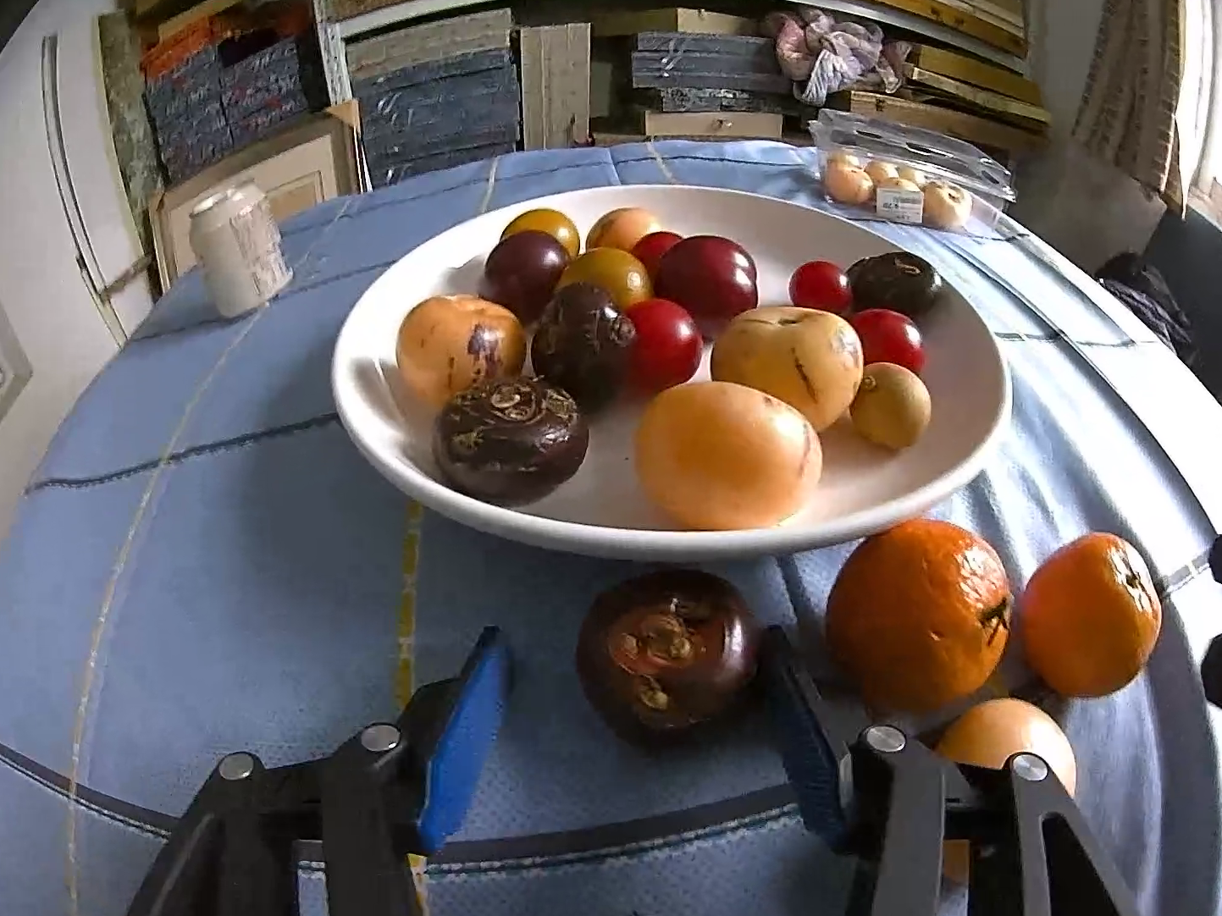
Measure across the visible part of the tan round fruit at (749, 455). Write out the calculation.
Physical span ≈ 4.2 cm
Endpoints: (634, 455), (821, 455)
Apparent span = 821 - 634 = 187 px
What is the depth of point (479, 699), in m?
0.094
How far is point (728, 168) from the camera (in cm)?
39.6
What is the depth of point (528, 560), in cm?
14.6
